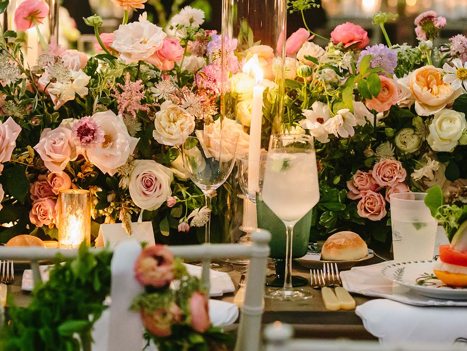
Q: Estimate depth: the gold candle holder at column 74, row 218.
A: 1.63 meters
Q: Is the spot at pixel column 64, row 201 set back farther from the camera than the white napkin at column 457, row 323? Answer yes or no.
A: Yes
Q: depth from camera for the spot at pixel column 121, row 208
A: 1.69 meters
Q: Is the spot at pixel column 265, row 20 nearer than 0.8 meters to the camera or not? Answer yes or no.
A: No
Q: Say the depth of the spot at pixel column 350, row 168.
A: 1.77 meters
